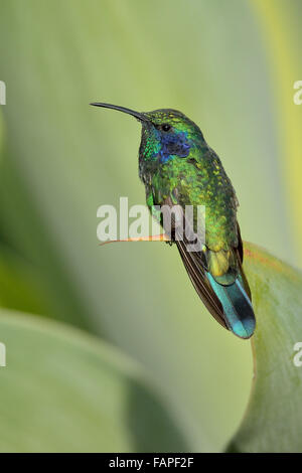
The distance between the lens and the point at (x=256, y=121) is 14.7 inches.
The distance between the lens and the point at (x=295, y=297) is 9.6 inches.
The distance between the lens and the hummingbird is 12.5 inches.
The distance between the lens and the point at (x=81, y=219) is 14.8 inches.
